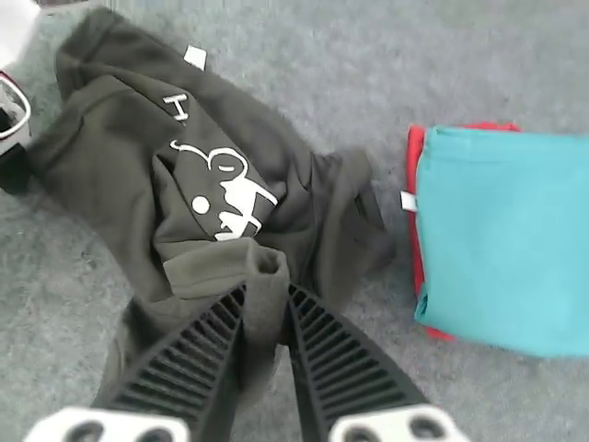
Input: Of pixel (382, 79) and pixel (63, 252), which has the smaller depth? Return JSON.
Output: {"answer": "pixel (63, 252)"}
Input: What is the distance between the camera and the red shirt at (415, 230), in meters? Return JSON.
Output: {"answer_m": 0.322}
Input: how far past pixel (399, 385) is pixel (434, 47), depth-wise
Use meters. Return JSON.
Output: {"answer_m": 0.283}
